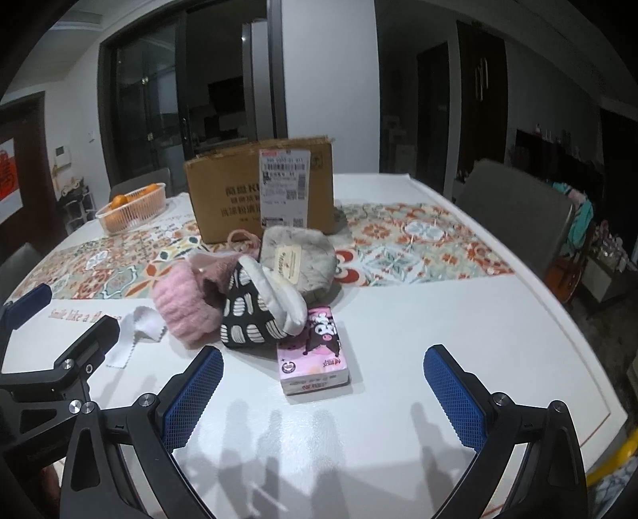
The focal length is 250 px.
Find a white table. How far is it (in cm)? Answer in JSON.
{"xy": [459, 319], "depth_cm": 23.6}
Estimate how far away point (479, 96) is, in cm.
163.2
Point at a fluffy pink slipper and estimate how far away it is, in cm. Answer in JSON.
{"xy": [182, 308], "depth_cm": 19.9}
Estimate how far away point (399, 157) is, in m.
3.20
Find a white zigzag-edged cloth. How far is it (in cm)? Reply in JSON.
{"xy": [134, 333], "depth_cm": 21.7}
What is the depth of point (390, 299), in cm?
27.1
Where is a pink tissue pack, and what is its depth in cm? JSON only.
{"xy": [315, 359], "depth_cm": 17.7}
